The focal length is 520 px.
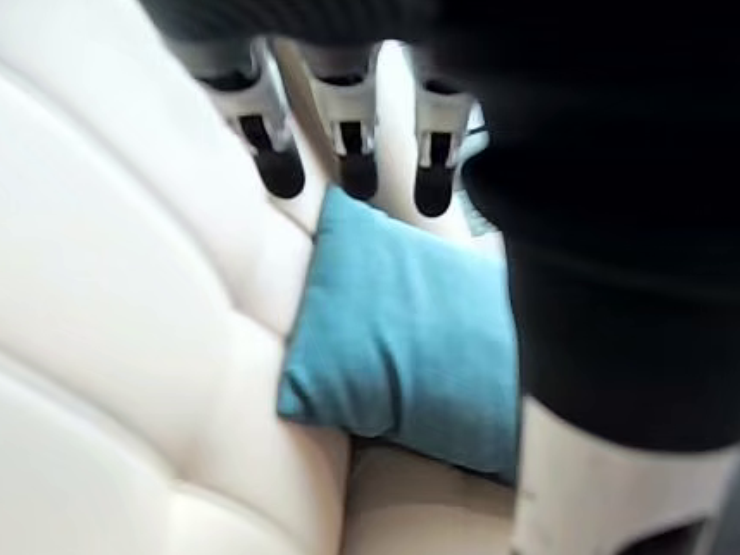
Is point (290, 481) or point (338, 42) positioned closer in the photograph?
point (338, 42)

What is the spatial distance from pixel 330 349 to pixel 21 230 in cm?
27.3

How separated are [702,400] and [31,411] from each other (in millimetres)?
348

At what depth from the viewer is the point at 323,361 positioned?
519 mm

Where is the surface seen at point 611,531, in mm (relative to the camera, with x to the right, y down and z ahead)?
(39, 41, 78)

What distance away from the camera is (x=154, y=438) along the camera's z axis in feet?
1.279

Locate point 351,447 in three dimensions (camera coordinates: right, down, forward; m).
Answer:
(-0.022, 0.198, 0.601)

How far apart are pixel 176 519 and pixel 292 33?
1.297 ft

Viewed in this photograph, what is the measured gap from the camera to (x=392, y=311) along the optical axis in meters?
0.583

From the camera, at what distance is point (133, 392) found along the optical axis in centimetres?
38.3

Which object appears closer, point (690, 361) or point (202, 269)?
point (690, 361)

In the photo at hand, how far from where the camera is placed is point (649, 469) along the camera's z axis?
0.070 metres

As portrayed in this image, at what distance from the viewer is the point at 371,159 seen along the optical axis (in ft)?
0.621

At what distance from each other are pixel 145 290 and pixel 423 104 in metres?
0.337

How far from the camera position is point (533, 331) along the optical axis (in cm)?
7.1

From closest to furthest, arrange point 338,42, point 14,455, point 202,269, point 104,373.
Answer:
point 338,42, point 14,455, point 104,373, point 202,269

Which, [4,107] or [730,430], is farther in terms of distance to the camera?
[4,107]

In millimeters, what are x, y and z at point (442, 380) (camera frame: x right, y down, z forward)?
(77, 109, 543)

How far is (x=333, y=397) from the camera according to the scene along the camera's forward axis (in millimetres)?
503

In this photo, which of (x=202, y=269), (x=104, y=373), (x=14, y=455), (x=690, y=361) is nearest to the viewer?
(x=690, y=361)

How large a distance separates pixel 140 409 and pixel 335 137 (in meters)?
0.293

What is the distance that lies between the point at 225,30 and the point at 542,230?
6.2 centimetres

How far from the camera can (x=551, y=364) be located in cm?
6.9
